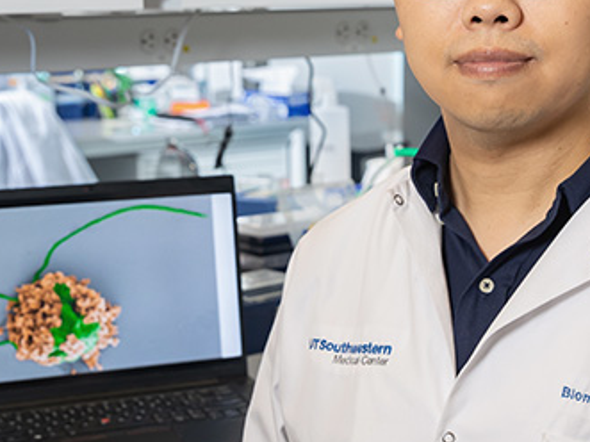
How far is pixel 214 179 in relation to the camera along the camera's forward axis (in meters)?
1.72

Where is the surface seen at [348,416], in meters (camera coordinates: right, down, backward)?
(0.05, 0.18, -1.13)

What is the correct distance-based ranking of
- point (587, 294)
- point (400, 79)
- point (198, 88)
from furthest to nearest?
point (198, 88) > point (400, 79) > point (587, 294)

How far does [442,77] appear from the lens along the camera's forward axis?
104 cm

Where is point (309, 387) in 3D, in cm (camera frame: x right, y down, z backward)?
(1, 16, -119)

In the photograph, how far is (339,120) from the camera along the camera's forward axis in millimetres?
3539

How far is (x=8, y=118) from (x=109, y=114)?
2.87ft

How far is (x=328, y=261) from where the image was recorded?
1.24 metres

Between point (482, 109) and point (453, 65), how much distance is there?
0.05 metres

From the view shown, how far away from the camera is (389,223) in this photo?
121 centimetres

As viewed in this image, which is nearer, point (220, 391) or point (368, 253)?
point (368, 253)

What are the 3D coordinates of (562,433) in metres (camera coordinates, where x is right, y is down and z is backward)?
(0.22, 0.18, -1.02)

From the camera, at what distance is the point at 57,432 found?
155 centimetres

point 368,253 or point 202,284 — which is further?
point 202,284

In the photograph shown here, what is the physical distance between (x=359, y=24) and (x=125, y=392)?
32.1 inches

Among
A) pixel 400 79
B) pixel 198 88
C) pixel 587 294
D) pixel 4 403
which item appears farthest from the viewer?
pixel 198 88

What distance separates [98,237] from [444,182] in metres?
0.63

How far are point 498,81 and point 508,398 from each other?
27cm

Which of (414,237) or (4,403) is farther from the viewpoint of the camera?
(4,403)

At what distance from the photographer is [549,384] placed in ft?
3.37

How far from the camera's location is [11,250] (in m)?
1.63

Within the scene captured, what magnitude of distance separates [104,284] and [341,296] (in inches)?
22.2

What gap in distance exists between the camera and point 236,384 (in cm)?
171
